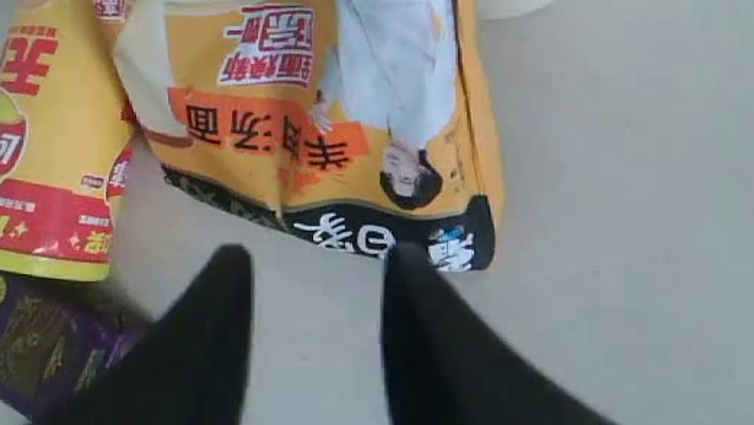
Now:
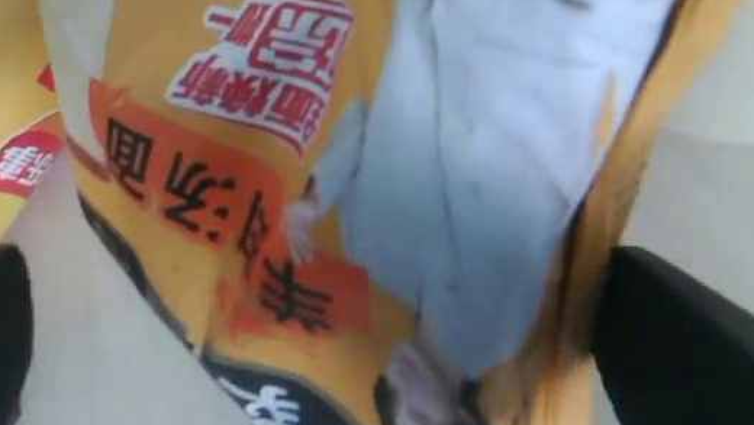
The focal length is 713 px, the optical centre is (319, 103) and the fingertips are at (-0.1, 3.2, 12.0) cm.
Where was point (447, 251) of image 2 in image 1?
[393, 95]
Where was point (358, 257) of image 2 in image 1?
[353, 117]
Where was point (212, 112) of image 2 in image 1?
[247, 82]
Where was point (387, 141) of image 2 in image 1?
[350, 61]
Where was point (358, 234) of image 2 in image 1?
[350, 107]
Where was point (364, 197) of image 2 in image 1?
[347, 89]
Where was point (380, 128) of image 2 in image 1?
[345, 57]
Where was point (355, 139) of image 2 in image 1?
[335, 65]
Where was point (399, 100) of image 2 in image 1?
[350, 42]
